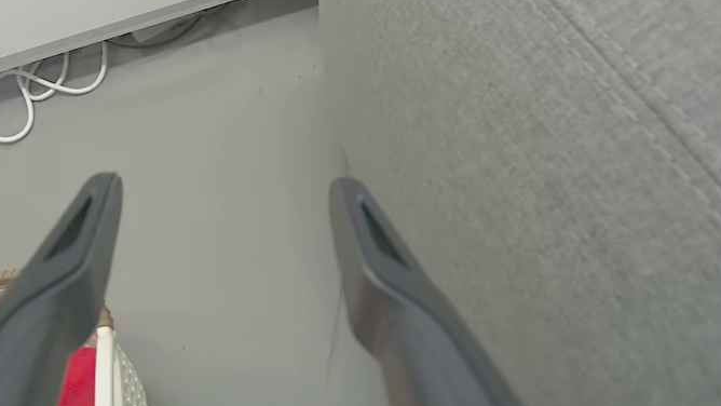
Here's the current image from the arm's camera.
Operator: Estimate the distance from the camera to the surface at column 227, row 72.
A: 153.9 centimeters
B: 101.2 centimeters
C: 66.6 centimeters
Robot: C
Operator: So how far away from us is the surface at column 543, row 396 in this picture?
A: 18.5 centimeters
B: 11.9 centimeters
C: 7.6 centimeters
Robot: A
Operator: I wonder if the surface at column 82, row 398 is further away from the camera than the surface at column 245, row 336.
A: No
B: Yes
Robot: A
